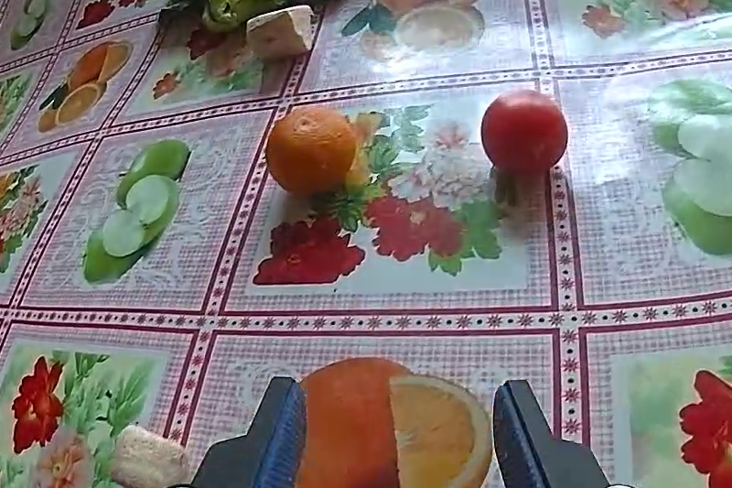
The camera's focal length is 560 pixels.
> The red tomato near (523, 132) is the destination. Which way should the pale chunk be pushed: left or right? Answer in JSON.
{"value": "right"}
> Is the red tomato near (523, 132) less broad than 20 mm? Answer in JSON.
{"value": false}
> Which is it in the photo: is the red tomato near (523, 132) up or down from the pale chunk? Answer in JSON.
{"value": "up"}
